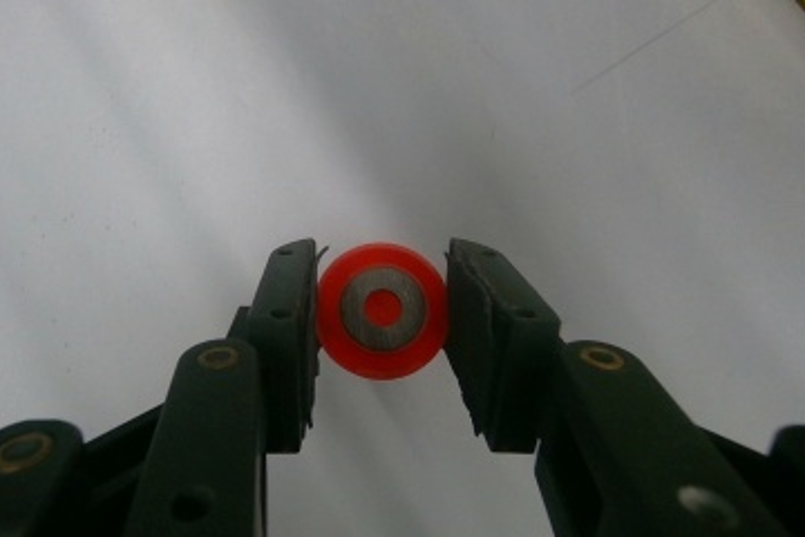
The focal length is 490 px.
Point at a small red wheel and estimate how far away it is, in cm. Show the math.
Pixel: (381, 289)
Edge pixels: (382, 245), (382, 379)
Size in the image = 379 - 245 = 134 px
Real size ≈ 2.5 cm
Distance = focal length × real size / size in the image = 490 × 2.5 / 134 = 9.1 cm
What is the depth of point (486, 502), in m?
0.13
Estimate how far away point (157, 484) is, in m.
0.05
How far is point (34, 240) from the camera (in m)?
0.14
